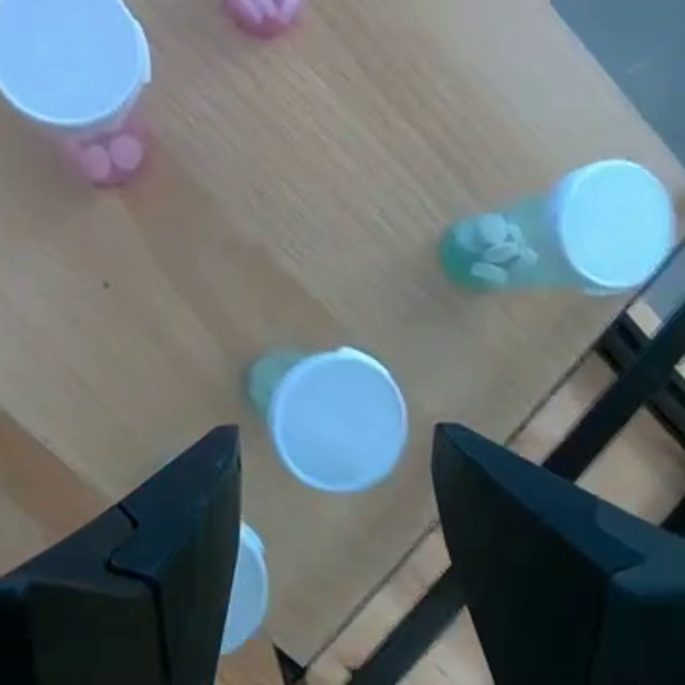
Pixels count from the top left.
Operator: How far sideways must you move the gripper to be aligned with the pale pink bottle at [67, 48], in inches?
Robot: Left 1.9 inches
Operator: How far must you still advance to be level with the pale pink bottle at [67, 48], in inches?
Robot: 0.8 inches
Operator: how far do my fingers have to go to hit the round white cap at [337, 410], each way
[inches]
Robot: Left 0.1 inches; up 0.1 inches; forward 0.4 inches
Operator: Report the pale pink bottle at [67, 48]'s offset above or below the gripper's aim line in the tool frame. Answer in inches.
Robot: Up 2.6 inches
